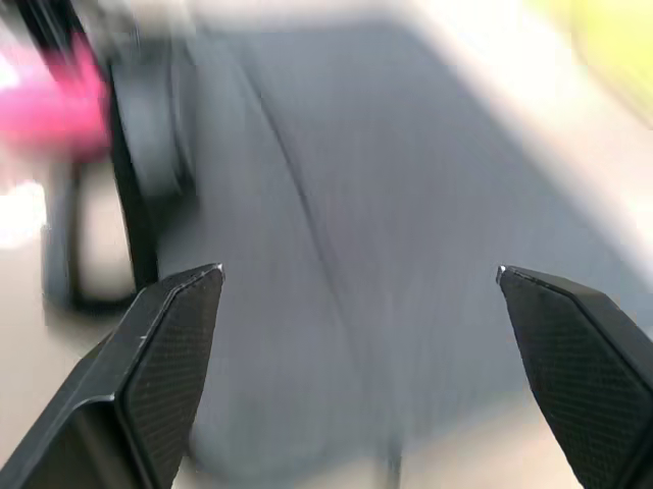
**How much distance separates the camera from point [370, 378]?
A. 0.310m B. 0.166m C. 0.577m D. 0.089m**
B

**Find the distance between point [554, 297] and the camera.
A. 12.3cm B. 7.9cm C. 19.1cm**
B

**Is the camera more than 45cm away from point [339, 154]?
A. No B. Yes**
A

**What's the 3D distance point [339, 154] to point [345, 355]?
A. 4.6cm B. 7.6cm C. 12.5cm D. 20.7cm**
C

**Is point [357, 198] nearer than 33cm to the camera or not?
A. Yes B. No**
A

